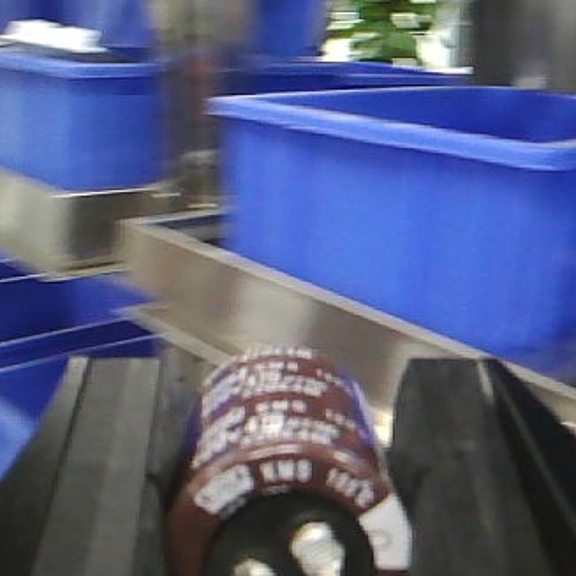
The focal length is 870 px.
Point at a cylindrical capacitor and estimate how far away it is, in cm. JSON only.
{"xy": [289, 538], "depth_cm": 10.1}
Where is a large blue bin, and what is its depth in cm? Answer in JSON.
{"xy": [504, 221], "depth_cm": 63.5}
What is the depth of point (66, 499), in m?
0.089
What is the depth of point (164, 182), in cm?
103.4
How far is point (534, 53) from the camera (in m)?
1.420
